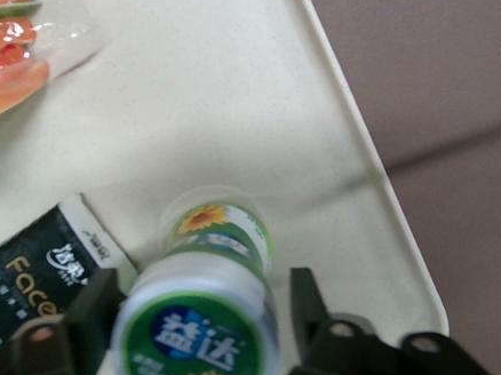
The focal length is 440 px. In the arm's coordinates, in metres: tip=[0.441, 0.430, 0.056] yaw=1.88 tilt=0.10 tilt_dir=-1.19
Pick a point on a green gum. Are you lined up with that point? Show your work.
Green gum: at (198, 338)
Spot straight below the gripper: (207, 283)
Gap right in the image ≈ 0.000 m
Gap up in the image ≈ -0.009 m
Image right, in the arm's axes = (cos(yaw), sin(yaw)) = (cos(1.88), sin(1.88)) = (-0.304, 0.953)
Image up, in the arm's axes = (-sin(yaw), cos(yaw)) = (-0.953, -0.304)
Move = gap right × image right + gap up × image up = 0.000 × (-0.304, 0.953) + (-0.009) × (-0.953, -0.304) = (0.009, 0.003) m
Target = tip + move = (0.441, 0.430) + (0.009, 0.003) = (0.450, 0.433) m
Length of the move = √(0.009² + 0.003²) = 0.009 m
Lined up (within 0.02 m)? 0.009 < 0.02, so yes
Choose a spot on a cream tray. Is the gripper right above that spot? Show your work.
Cream tray: at (241, 63)
Spot straight below the gripper: (207, 283)
Gap right in the image ≈ 0.008 m
Gap up in the image ≈ 0.077 m
Image right, in the arm's axes = (cos(yaw), sin(yaw)) = (cos(1.88), sin(1.88)) = (-0.304, 0.953)
Image up, in the arm's axes = (-sin(yaw), cos(yaw)) = (-0.953, -0.304)
Move = gap right × image right + gap up × image up = 0.008 × (-0.304, 0.953) + 0.077 × (-0.953, -0.304) = (-0.076, -0.016) m
Target = tip + move = (0.441, 0.430) + (-0.076, -0.016) = (0.365, 0.414) m
Length of the move = √((-0.076)² + (-0.016)²) = 0.078 m
Lined up (within 0.02 m)? 0.078 ≥ 0.02, so no
